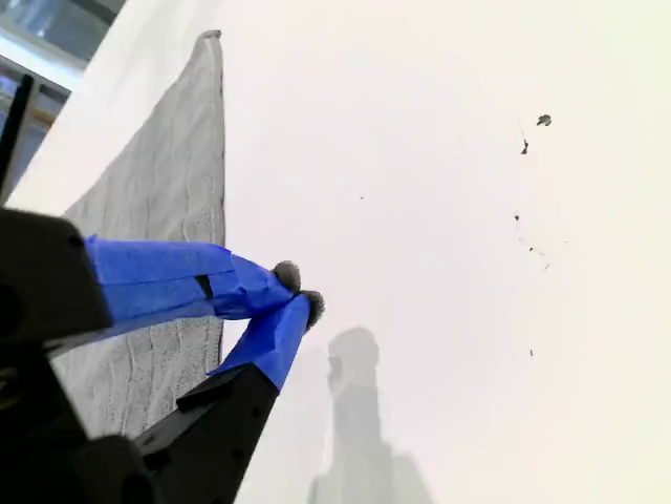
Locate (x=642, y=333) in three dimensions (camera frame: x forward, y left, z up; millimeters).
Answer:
(110, -70, -19)

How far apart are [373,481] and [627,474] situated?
0.068 m

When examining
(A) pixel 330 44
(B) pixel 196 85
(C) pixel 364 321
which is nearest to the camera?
(C) pixel 364 321

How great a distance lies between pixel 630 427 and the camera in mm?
104

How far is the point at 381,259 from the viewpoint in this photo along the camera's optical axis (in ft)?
0.555

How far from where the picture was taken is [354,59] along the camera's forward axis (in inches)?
8.83

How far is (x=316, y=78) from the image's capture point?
0.792ft

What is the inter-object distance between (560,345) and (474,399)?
0.027 m

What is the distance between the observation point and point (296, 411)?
171 mm

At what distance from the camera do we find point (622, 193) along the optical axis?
0.404 ft

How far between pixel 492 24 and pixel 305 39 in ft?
0.399

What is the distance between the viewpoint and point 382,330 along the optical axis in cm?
15.8

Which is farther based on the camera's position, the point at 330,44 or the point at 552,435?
the point at 330,44

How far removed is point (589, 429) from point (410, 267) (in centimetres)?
7.0

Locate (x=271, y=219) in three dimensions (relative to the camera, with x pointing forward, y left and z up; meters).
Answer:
(0.223, 0.032, 0.015)

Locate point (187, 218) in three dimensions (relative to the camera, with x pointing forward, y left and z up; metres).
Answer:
(0.283, 0.091, 0.019)

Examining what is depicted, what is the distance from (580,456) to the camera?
10.8 centimetres

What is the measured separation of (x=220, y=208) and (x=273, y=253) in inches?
2.55

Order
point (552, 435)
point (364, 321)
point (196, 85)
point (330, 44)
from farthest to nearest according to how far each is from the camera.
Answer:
point (196, 85) > point (330, 44) > point (364, 321) > point (552, 435)

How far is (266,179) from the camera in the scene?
0.239 metres

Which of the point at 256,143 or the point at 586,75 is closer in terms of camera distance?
the point at 586,75

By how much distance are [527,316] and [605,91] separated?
6.8cm

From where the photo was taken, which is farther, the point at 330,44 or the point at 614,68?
the point at 330,44
